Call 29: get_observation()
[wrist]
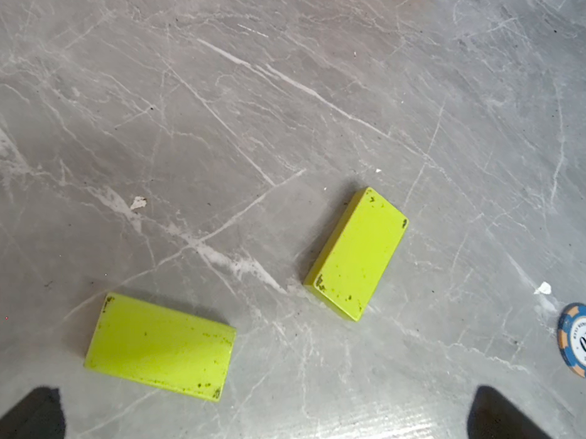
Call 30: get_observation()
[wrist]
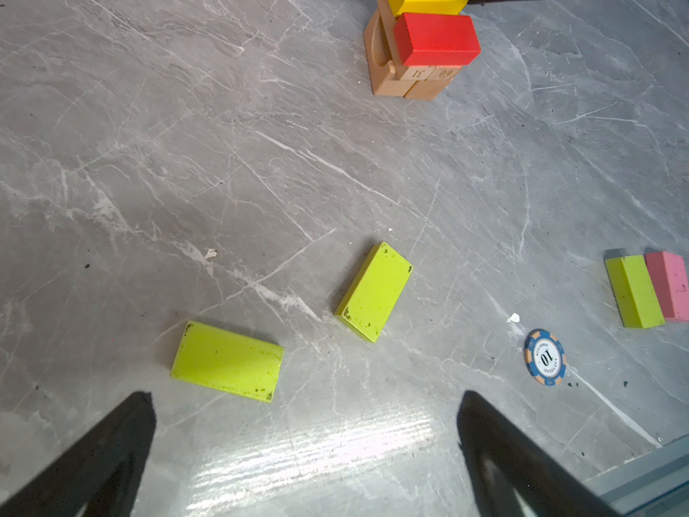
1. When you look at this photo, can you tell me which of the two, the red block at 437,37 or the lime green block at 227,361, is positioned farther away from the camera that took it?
The red block.
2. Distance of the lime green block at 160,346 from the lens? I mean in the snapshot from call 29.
Roughly 18.5 cm.
